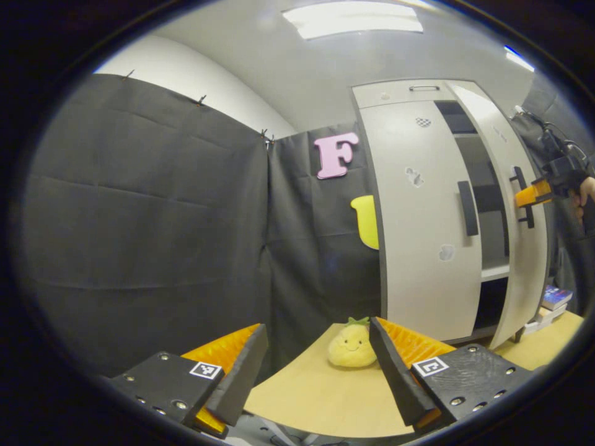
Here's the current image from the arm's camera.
I'd like the distance from the camera to the surface at (389, 215). (in m) Reply in plain English.
I'd estimate 0.444 m.
Relative to the camera, is the surface at (349, 125) nearer than the surface at (189, 233)? (yes/no)
no
What's the z-distance of the surface at (351, 168) from the camera (m)? Reply in plain English.
I'd say 1.072 m.
What's the depth of the surface at (372, 296) in this frame (m)? Reply in plain English.
Looks like 0.976 m.
Out of the surface at (243, 95) and the surface at (268, 309), which one is the farther away? Reply in plain English.
The surface at (243, 95) is the farther one.
